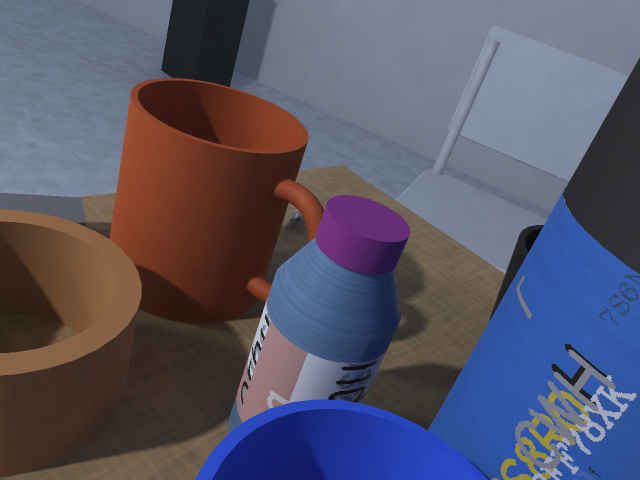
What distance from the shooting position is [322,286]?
0.192 m

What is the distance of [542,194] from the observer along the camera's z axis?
300.5cm

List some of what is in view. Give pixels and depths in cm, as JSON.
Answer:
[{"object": "bottle", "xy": [327, 312], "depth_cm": 19.0}]

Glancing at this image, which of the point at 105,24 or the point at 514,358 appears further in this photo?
the point at 105,24

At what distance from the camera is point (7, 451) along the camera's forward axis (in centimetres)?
18.9

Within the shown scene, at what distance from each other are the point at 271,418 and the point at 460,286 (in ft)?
0.959

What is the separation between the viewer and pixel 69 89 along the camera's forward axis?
97.78 inches

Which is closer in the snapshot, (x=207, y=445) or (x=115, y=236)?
(x=207, y=445)

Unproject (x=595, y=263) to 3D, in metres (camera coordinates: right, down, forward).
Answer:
(0.057, 0.005, 0.119)

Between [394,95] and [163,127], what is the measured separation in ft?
9.914

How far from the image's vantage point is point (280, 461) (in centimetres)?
14.2

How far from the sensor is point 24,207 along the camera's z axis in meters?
0.298

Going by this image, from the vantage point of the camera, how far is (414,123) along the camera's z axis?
314.4 centimetres

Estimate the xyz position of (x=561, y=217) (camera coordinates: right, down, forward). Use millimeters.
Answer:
(56, -5, 134)

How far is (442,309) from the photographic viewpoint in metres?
0.371

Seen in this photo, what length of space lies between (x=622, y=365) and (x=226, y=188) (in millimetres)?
176

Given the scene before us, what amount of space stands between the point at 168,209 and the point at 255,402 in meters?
0.095

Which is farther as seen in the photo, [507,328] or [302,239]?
[302,239]
